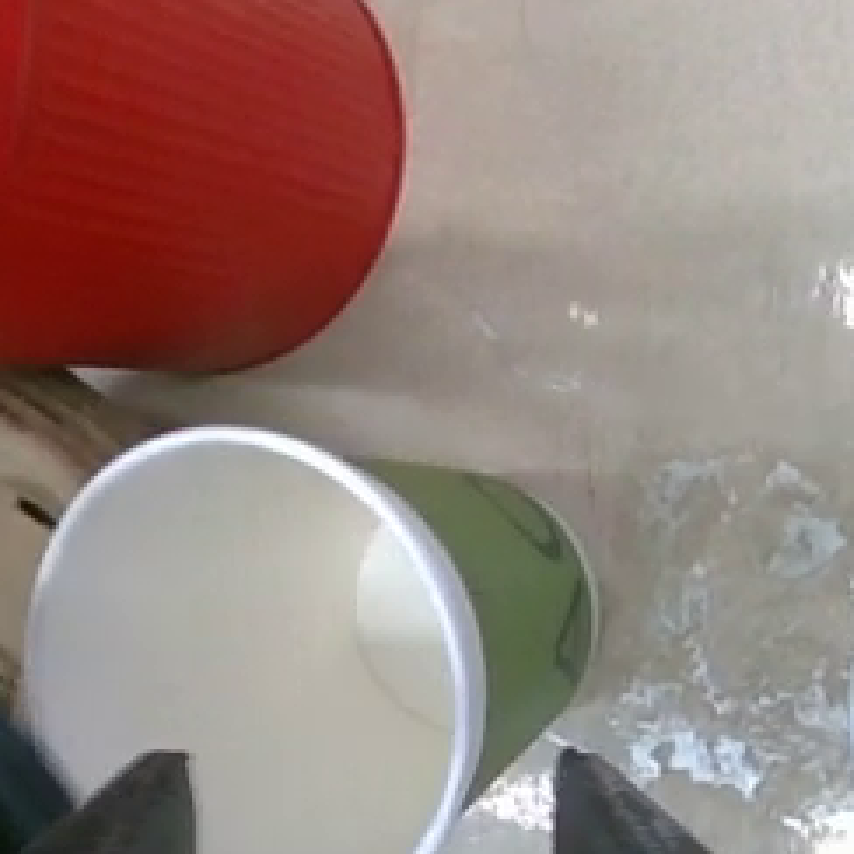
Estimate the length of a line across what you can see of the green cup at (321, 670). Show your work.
Actual size ≈ 8.4 cm
Opposite edges: (100, 476), (471, 802)
Size in the image = √((471 − 100)² + (802 − 476)²) = 494 px
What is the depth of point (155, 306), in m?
0.28
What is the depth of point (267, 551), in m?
0.30
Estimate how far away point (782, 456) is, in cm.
29.4
